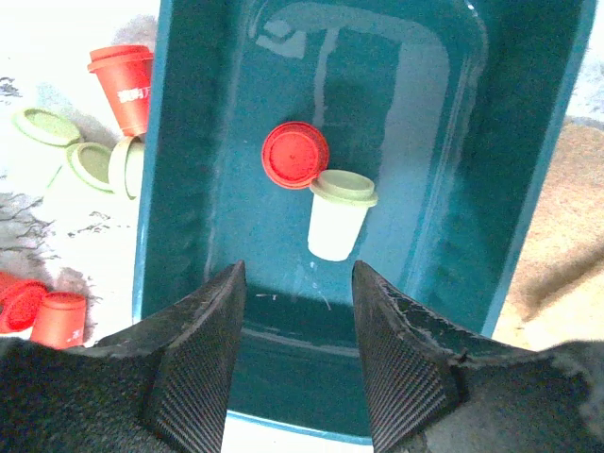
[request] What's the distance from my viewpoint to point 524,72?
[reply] Roughly 0.164 metres from the viewpoint.
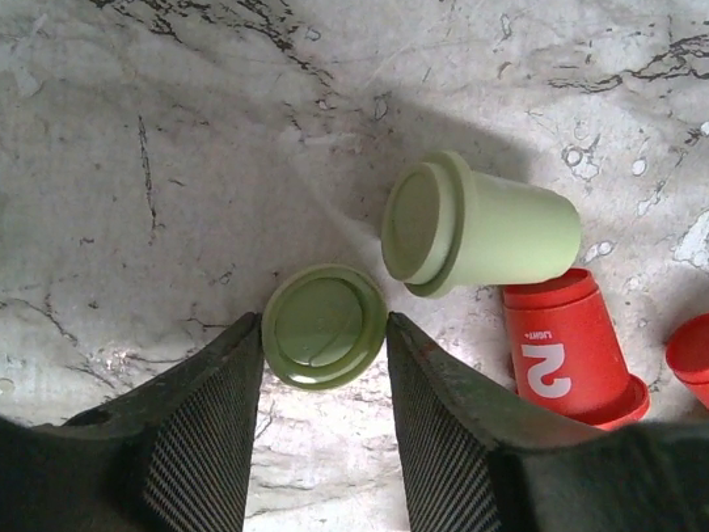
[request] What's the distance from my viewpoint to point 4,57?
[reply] Roughly 0.121 metres from the viewpoint.
